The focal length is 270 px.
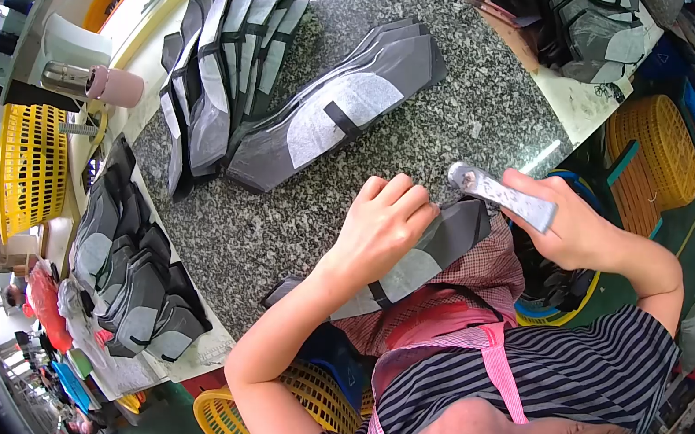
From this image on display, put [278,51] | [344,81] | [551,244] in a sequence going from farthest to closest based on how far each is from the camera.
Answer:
[278,51] → [344,81] → [551,244]

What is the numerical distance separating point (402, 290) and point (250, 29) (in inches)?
14.08

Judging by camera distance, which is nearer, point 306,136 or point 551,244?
point 551,244

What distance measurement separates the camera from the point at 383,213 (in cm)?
25.7

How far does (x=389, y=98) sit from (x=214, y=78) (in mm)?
209

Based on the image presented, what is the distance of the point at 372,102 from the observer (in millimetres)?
276

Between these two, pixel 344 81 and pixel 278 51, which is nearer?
pixel 344 81

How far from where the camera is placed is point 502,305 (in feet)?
1.417

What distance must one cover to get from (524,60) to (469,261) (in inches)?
13.21

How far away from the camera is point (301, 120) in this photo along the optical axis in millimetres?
288

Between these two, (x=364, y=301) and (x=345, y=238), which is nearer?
(x=345, y=238)

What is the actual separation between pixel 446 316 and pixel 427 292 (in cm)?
6.7

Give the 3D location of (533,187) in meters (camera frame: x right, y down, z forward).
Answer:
(0.159, -0.024, 0.192)

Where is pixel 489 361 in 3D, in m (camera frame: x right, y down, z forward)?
(0.142, 0.152, 0.222)

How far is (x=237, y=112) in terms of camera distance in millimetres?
310

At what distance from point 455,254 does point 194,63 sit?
434mm

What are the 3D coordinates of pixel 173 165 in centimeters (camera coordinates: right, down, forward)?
(-26.9, -7.4, 34.9)

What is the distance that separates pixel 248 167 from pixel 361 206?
15.5 centimetres

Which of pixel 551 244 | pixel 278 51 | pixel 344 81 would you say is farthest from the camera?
pixel 278 51

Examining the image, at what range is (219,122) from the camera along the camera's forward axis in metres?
0.301

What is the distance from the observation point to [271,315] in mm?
291

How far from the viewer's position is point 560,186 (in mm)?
181

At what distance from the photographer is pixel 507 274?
0.458 metres
